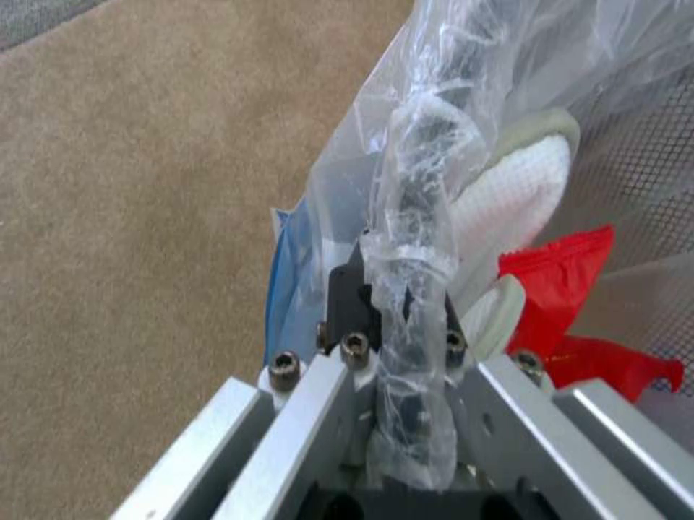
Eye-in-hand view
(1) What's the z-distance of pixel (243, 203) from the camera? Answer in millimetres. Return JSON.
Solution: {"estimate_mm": 491}
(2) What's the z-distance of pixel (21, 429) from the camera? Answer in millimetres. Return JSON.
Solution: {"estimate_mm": 320}
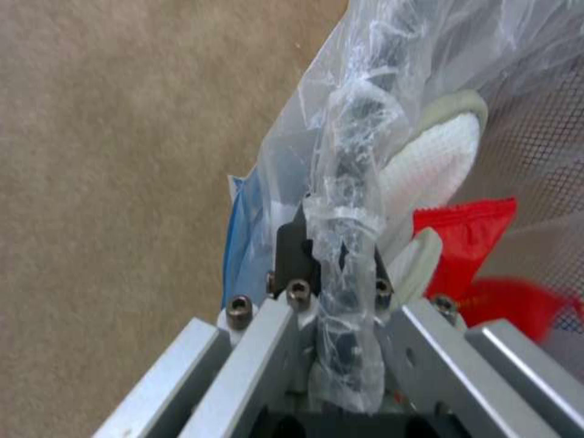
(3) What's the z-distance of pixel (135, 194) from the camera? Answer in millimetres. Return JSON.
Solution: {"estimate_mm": 392}
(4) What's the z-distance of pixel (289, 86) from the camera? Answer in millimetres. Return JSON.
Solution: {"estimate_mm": 553}
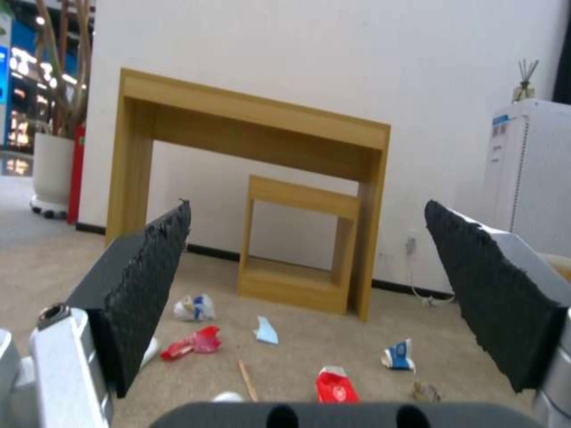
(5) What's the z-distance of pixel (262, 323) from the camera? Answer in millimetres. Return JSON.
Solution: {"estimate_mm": 1138}
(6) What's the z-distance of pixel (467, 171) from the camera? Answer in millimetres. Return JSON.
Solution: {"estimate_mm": 2066}
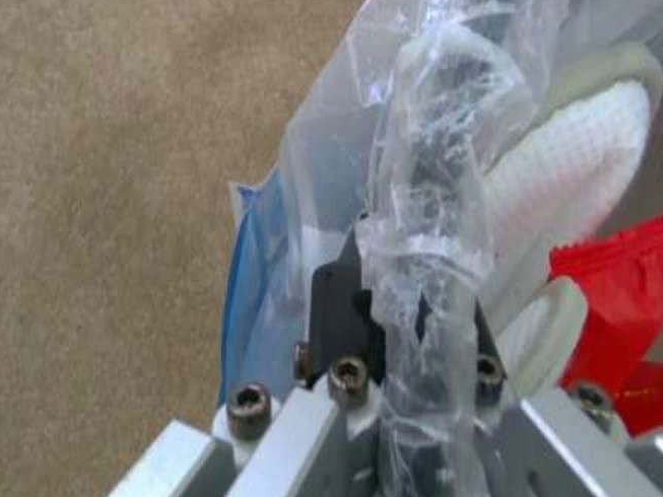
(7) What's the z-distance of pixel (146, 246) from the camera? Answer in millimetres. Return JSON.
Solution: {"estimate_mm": 455}
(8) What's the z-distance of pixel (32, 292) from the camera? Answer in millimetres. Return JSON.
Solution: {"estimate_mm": 408}
